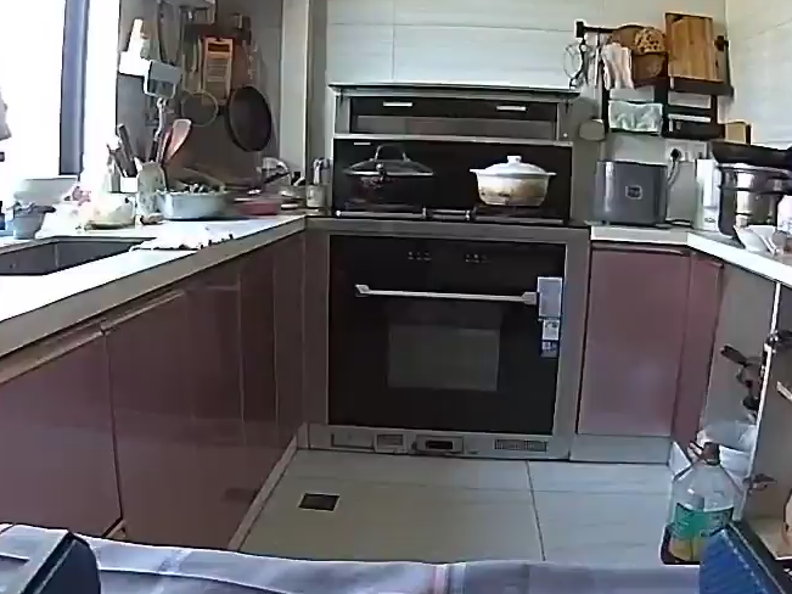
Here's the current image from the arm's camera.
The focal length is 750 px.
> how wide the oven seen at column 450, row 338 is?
about 2.7 ft
